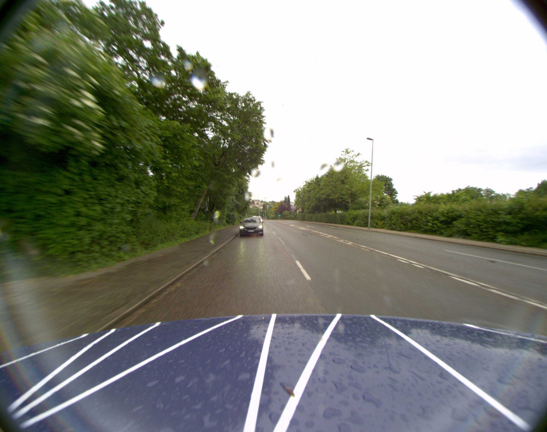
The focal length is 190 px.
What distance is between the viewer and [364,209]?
25939mm

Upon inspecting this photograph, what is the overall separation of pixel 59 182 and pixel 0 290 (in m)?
2.51

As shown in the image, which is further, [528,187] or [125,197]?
[528,187]

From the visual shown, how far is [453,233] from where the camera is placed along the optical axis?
1353cm

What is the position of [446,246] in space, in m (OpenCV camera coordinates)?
(9.82, 1.60, 10.96)

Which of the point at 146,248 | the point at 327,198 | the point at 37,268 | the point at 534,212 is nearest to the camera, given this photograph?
the point at 37,268

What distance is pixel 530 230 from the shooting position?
10.1 metres

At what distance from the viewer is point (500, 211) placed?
1075 cm

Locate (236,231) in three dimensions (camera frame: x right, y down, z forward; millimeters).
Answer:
(-3890, 1336, 19347)

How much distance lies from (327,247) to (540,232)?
1082 centimetres

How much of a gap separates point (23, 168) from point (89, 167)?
96 cm

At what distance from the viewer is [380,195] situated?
98.9 feet

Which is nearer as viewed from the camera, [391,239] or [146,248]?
[146,248]

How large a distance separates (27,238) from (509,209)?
18.8 meters

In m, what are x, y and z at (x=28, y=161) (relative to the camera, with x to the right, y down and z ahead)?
(-4.81, -1.10, 3.75)

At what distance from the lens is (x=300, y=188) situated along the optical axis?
64.7 meters

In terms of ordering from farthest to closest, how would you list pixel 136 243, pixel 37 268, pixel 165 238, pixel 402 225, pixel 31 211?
pixel 402 225, pixel 165 238, pixel 136 243, pixel 37 268, pixel 31 211

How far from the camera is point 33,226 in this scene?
3948 mm

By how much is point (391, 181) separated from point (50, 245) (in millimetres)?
63646

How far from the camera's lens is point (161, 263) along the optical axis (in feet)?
21.0

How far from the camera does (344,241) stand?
39.2 feet

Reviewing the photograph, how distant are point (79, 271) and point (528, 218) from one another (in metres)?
18.1

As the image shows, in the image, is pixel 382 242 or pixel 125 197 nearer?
pixel 125 197
